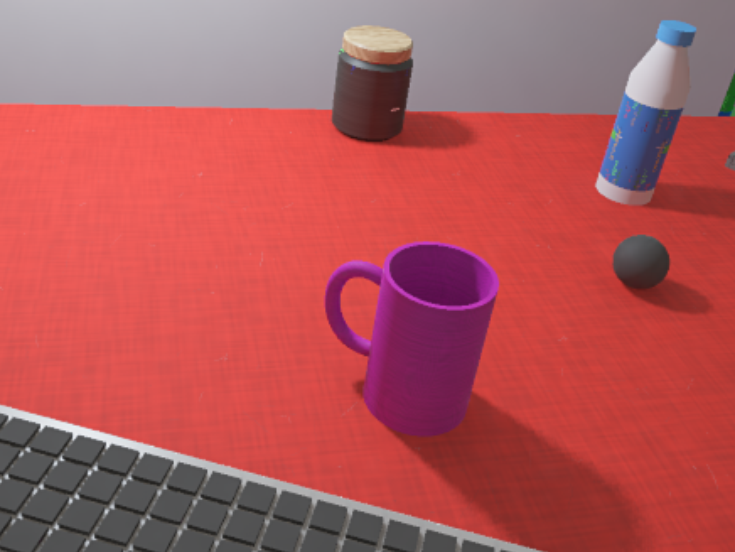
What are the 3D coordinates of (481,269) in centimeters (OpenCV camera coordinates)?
(6.7, -0.4, 49.1)

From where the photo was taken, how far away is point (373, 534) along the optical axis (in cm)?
42.0

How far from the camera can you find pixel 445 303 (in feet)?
1.709

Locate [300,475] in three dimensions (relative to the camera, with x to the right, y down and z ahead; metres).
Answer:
(-0.037, 0.110, 0.467)

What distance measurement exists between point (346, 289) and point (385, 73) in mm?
256

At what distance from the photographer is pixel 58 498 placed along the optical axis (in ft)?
1.355

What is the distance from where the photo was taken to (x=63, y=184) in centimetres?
68.2

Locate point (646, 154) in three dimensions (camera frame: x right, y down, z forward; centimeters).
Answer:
(25.1, -10.9, 74.8)

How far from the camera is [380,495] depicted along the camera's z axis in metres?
0.462

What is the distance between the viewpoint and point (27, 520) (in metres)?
0.404

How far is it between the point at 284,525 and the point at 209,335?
0.562 feet

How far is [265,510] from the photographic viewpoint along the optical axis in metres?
0.423

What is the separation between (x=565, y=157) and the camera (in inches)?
33.27

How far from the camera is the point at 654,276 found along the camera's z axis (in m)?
0.638

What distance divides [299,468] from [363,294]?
172 millimetres
